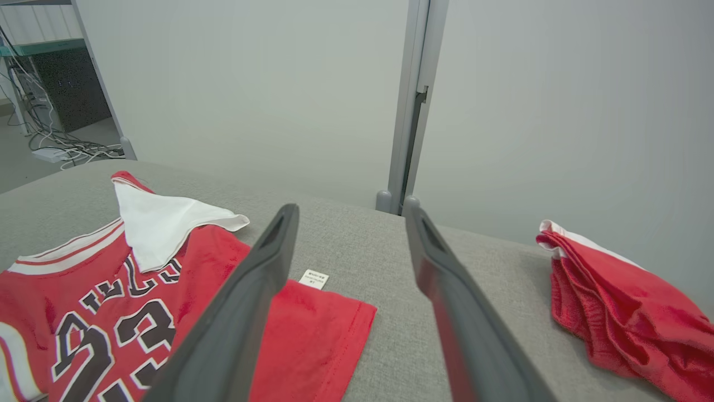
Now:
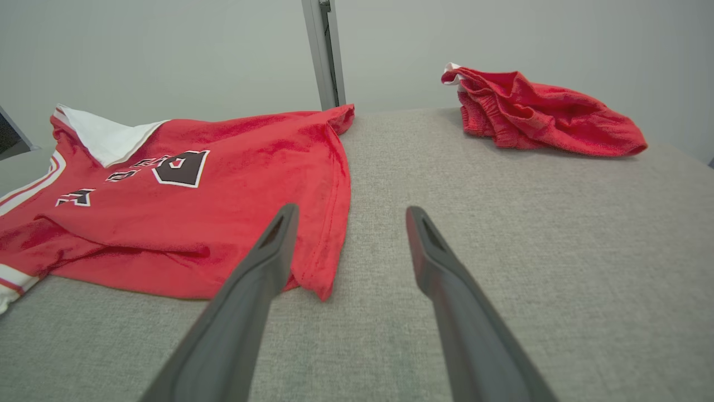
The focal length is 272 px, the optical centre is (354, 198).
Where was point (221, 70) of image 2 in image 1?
[306, 125]
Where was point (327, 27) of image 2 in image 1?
[417, 119]
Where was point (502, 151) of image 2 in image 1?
[596, 369]
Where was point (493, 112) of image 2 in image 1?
[596, 323]
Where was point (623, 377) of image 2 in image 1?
out of view
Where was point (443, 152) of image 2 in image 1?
[524, 345]
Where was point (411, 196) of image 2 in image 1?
out of view
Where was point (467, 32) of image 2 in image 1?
[564, 155]
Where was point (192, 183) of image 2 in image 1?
hidden
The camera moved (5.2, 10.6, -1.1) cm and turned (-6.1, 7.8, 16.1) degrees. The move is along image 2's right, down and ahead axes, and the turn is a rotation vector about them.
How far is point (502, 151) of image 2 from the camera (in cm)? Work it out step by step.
Match in image 1: (596, 369)
Lens distortion: too large to triangulate
Estimated depth ≈ 26.1 cm
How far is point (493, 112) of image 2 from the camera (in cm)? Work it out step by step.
Match in image 1: (596, 323)
Lens distortion: too large to triangulate
Estimated depth ≈ 25.6 cm
